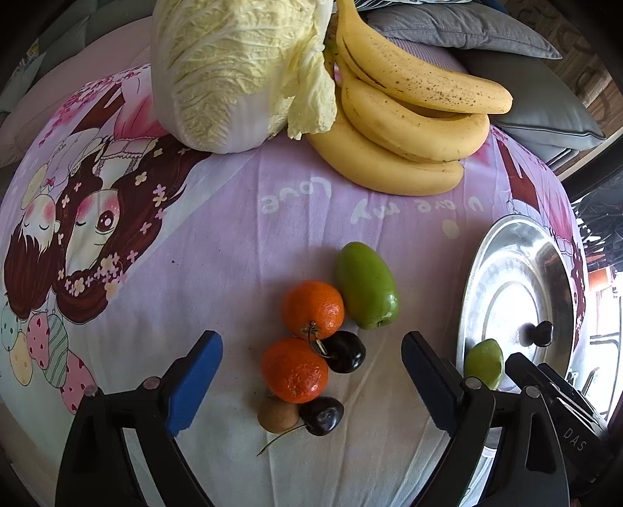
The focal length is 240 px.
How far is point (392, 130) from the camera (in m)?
0.136
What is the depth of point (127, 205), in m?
0.154
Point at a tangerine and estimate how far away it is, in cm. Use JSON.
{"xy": [295, 372], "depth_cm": 11.7}
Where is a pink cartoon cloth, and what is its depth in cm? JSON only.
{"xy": [169, 241], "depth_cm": 15.4}
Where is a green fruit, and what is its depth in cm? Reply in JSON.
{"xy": [364, 280], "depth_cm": 13.9}
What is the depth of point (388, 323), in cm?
14.6
